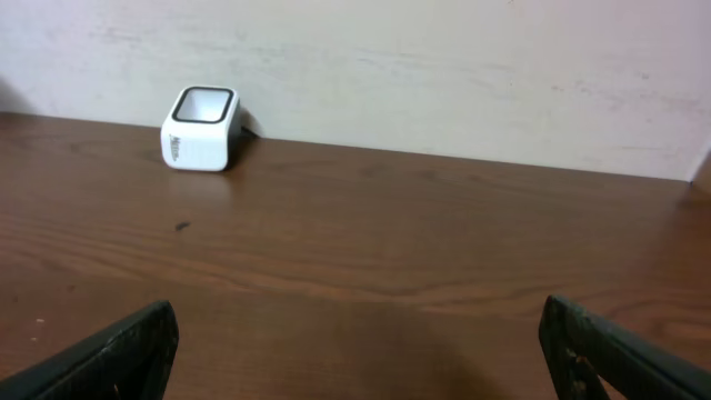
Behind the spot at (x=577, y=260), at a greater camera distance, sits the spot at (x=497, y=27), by 0.108 metres.
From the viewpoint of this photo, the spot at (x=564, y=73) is 0.529 metres away.
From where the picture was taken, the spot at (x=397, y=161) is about 0.579 metres away.
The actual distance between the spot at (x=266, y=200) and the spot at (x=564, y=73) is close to 0.468 metres.
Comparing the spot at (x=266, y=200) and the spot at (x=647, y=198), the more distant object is the spot at (x=647, y=198).
